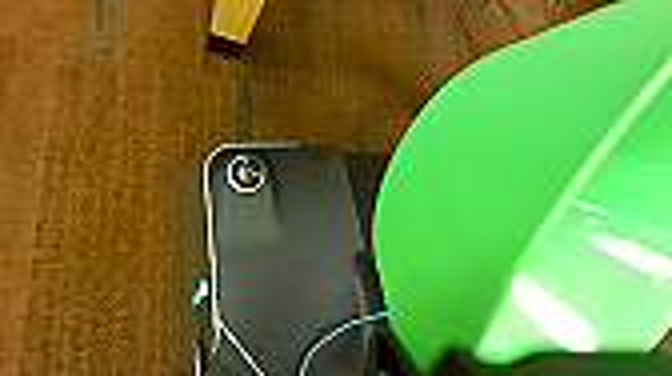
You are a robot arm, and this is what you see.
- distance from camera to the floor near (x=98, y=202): 70.1 centimetres
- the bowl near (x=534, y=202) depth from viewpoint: 9.5 centimetres
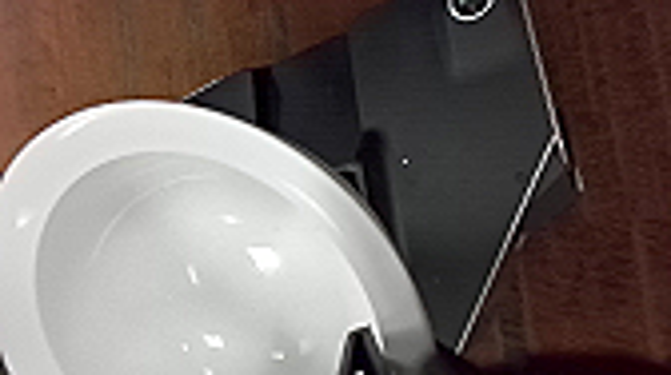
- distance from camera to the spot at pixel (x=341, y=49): 58.4 centimetres
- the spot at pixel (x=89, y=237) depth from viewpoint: 16.2 centimetres
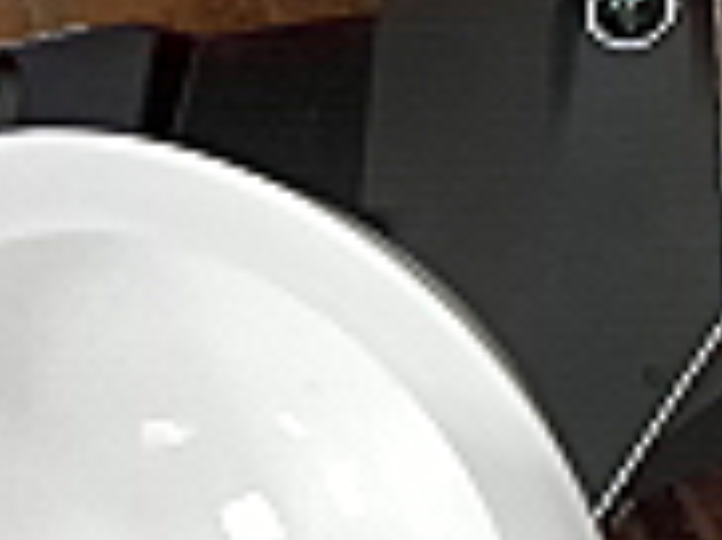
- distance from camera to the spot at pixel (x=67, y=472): 17.2 centimetres
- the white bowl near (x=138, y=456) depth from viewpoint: 17.0 centimetres
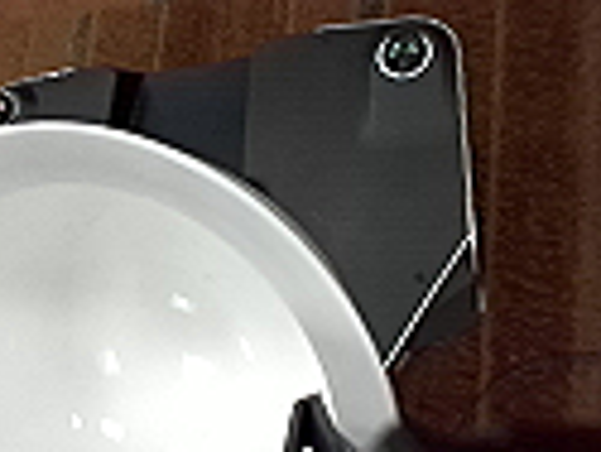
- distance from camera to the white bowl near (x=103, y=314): 15.7 centimetres
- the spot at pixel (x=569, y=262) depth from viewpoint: 65.0 centimetres
